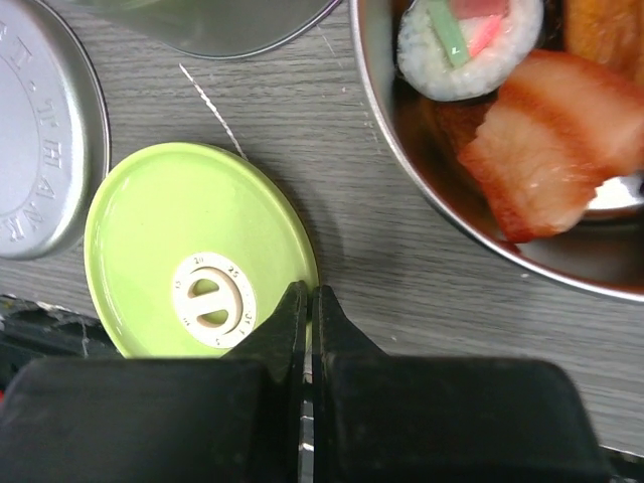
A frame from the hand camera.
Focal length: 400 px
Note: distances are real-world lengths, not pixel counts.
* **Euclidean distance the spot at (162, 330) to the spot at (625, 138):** 17.5 centimeters
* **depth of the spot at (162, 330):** 17.8 centimeters
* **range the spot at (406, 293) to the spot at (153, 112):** 13.3 centimeters
